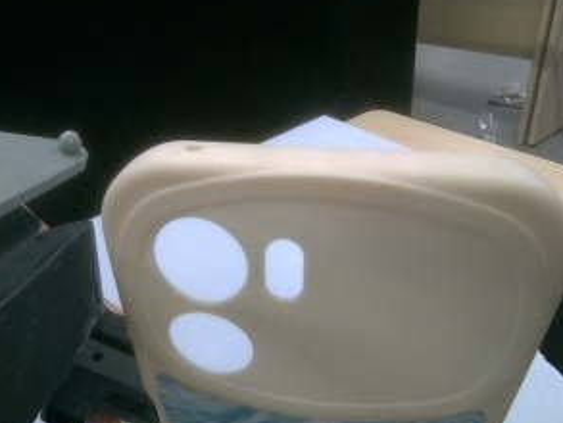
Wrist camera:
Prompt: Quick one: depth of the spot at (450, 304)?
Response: 7.1 centimeters.

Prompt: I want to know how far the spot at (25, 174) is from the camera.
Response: 9.9 centimeters.

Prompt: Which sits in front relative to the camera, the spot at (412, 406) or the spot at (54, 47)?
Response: The spot at (412, 406).

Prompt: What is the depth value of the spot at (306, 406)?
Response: 8.8 centimeters.

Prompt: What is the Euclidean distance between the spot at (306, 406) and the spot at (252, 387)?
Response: 1.2 centimeters.

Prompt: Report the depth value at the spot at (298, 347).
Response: 8.1 centimeters.

